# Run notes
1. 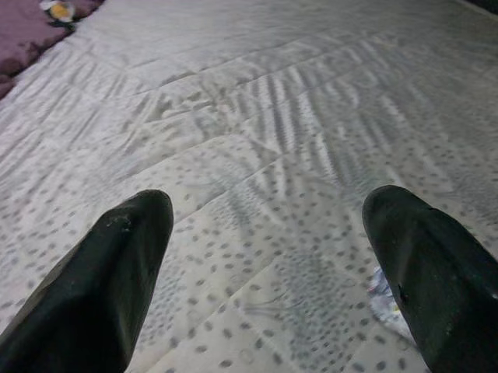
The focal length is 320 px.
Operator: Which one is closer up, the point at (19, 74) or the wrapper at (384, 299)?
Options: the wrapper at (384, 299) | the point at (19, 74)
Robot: the wrapper at (384, 299)
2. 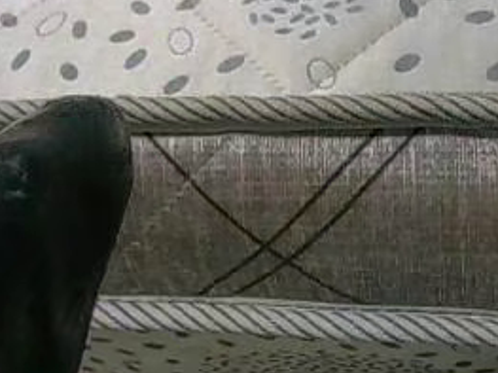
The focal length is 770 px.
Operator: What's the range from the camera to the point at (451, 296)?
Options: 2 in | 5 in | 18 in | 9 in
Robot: 9 in
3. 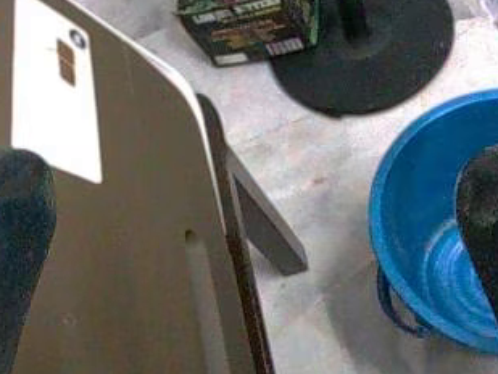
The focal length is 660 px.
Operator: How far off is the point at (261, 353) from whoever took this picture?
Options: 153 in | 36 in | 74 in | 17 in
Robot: 17 in
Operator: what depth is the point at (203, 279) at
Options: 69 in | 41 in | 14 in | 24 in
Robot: 14 in
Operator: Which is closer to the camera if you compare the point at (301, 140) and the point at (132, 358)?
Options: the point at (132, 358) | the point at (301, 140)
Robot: the point at (132, 358)
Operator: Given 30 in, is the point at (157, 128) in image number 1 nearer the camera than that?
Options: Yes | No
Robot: Yes
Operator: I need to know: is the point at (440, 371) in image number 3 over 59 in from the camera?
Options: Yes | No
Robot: No
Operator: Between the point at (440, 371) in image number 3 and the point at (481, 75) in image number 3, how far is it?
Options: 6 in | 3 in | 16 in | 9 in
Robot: 16 in
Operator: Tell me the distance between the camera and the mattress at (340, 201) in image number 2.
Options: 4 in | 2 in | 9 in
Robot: 9 in
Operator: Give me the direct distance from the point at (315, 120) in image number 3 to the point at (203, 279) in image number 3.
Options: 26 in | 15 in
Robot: 26 in
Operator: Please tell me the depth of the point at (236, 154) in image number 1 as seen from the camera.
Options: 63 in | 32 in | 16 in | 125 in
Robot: 16 in
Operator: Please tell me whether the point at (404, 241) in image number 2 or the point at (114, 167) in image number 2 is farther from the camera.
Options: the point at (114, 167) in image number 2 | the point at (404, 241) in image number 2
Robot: the point at (404, 241) in image number 2
